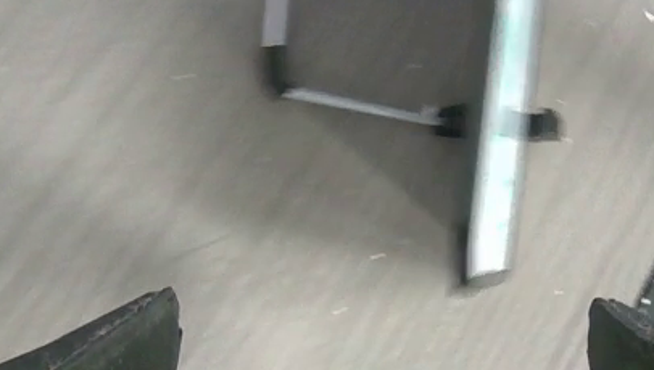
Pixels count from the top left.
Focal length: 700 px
The spot at pixel (x=360, y=364) appears at a camera distance of 35.9 cm.
In camera coordinates, the spot at pixel (x=310, y=248) has a depth of 35.2 cm.
Comparing how far the spot at pixel (x=16, y=126) and the spot at pixel (x=564, y=293) are from the camera, the nearer is the spot at pixel (x=16, y=126).
